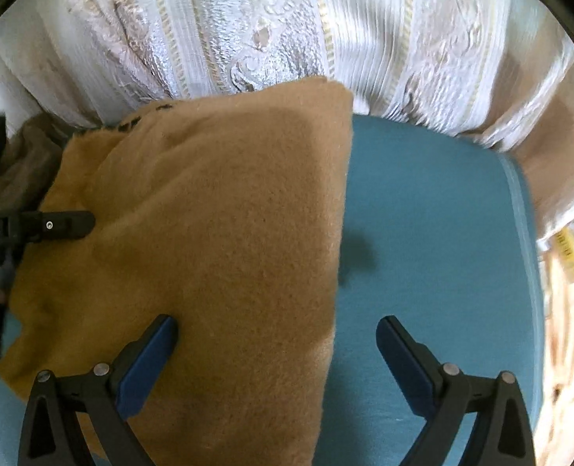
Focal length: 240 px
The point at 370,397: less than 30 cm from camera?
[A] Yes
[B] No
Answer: A
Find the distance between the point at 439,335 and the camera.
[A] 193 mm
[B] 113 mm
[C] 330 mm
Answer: A
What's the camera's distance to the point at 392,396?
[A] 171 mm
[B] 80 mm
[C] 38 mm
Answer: A
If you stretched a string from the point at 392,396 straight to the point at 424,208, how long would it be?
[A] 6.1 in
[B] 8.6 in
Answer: B
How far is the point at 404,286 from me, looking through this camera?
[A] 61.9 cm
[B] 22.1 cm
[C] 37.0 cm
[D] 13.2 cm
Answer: B
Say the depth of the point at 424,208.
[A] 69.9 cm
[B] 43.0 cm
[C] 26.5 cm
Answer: C
